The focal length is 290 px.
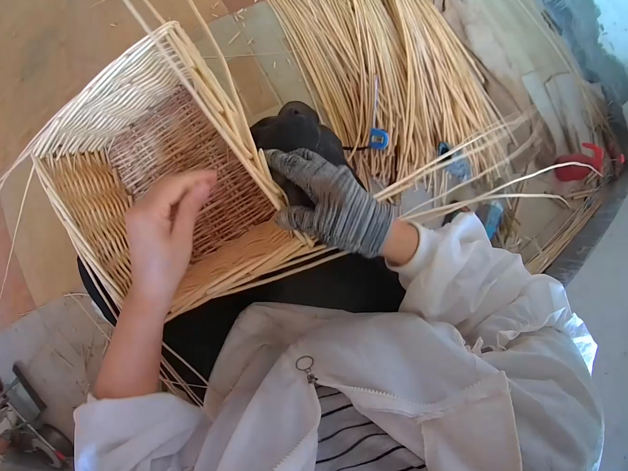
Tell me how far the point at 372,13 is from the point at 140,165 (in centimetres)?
85.4

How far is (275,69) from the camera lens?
78.9cm

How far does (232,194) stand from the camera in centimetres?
44.7

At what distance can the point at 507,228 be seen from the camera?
0.909 meters

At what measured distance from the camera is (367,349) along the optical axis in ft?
0.887

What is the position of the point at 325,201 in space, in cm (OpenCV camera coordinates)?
(1.1, -2.9, 25.5)

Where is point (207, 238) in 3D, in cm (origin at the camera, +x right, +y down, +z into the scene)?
(-17.5, 0.5, 45.6)

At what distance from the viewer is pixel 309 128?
12.88 inches

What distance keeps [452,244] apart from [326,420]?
0.204 meters

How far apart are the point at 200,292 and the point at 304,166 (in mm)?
178

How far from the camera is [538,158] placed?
936 millimetres

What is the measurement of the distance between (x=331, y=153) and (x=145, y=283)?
243mm

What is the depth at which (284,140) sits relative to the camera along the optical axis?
1.087 ft

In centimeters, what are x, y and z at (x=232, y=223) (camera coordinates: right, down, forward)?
(-13.1, -1.8, 45.7)

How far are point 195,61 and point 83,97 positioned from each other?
13.7 centimetres

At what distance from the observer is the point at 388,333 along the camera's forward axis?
0.906 feet

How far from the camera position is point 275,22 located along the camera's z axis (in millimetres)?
772

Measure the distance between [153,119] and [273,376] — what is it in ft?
1.356
